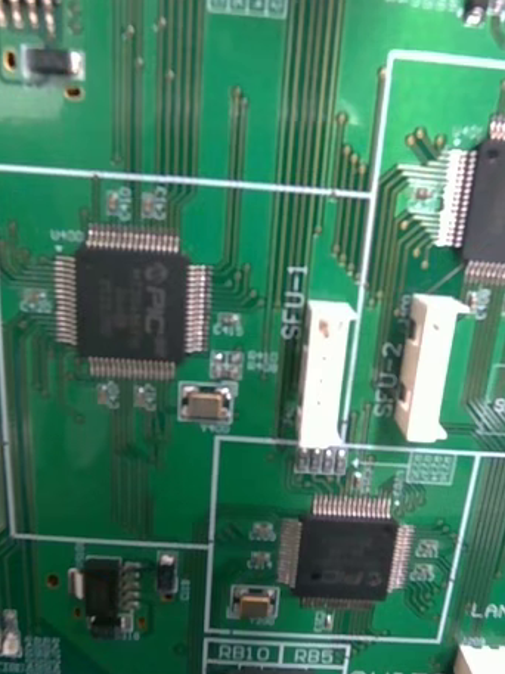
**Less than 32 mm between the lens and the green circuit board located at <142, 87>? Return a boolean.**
false

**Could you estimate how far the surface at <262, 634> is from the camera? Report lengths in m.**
0.061 m

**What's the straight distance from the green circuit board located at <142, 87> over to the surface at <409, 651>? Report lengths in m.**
0.063 m

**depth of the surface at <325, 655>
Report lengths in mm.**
62 mm

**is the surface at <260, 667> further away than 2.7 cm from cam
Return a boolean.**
true

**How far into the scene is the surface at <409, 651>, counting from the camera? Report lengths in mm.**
62 mm

